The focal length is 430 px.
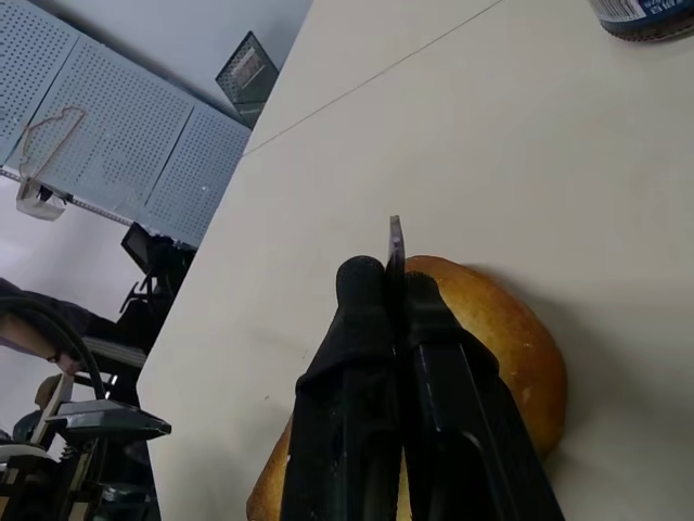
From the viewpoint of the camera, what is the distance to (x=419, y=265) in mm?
169

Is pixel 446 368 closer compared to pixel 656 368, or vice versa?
pixel 446 368

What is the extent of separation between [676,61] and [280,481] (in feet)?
0.712

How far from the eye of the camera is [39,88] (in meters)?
1.223

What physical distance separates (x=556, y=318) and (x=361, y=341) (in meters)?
0.092

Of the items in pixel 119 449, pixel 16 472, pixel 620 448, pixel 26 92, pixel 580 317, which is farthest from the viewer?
pixel 26 92

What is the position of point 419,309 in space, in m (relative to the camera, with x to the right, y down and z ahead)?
(0.014, 0.009, 0.076)

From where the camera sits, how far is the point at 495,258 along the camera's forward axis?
0.535ft

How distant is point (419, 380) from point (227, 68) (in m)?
1.266

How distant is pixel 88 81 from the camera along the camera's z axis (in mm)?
1281

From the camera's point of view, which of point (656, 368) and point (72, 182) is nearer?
point (656, 368)

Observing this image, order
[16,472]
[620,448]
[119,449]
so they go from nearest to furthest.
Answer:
[620,448], [16,472], [119,449]

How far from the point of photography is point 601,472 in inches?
4.15

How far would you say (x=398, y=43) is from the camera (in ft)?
1.131

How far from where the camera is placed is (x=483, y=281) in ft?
0.477

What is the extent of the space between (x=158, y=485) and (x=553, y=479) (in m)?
0.355

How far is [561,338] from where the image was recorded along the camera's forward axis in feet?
0.424

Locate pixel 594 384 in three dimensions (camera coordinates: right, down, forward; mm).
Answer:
(69, 34, 116)

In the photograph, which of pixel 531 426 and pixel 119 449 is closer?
pixel 531 426

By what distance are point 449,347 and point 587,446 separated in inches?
2.90

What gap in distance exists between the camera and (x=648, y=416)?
102 millimetres

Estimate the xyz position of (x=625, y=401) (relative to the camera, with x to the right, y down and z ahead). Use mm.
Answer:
(72, 35, 108)

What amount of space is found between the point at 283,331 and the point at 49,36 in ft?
4.637
